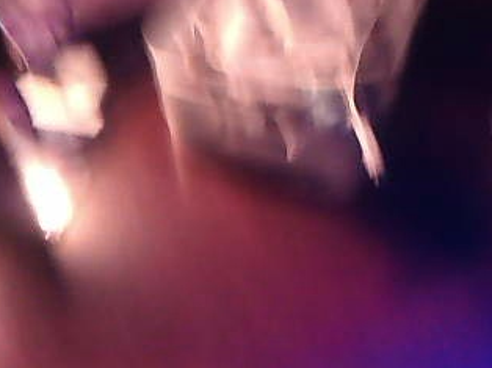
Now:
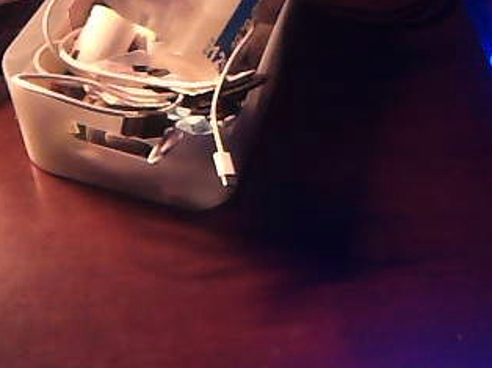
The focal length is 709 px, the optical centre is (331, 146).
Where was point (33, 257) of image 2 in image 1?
[173, 225]
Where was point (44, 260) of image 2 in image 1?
[183, 229]
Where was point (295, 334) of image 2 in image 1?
[420, 312]
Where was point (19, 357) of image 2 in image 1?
[161, 317]
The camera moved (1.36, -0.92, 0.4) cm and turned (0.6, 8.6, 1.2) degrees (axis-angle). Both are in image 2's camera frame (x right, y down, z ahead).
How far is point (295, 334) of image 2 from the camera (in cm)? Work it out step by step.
In image 1: (420, 312)
Lens distortion: small
With the camera's turn undone = (420, 312) rotated by (-0.6, -8.6, -1.2) degrees = (317, 318)
Parallax in x = 317 − 295 = 22 px
Pixels from centre = 317 − 331 = -14 px
Depth = (focal length × move right − pixels from centre × move ahead) ÷ parallax = (709 × 1.36 − (-14) × 0.4) ÷ 22 = (964.24 − (-5.6)) ÷ 22 = 969.84 ÷ 22 = 44.1 cm
